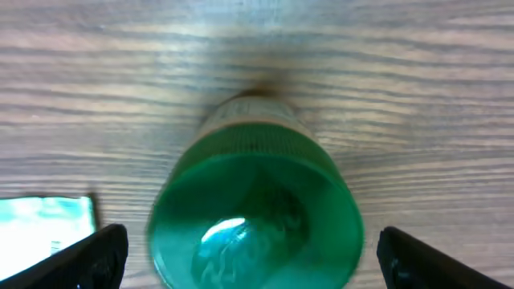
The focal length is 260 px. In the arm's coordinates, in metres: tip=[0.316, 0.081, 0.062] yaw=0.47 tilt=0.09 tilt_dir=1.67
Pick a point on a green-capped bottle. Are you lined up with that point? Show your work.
Green-capped bottle: at (255, 225)
Where the gripper would land: (254, 239)
Gap right in the image ≈ 0.000 m
Gap up in the image ≈ 0.020 m
Image right, in the arm's axes = (cos(yaw), sin(yaw)) = (cos(0.47), sin(0.47)) = (0.892, 0.453)
Image up, in the arm's axes = (-sin(yaw), cos(yaw)) = (-0.453, 0.892)
Move = gap right × image right + gap up × image up = 0.000 × (0.892, 0.453) + 0.020 × (-0.453, 0.892) = (-0.009, 0.018) m
Goal = tip + move = (0.316, 0.081) + (-0.009, 0.018) = (0.307, 0.099) m
Distance to move = √((-0.009)² + 0.018²) = 0.02012 m
Lined up (within 0.02 m)? 0.02012 ≥ 0.02, so no
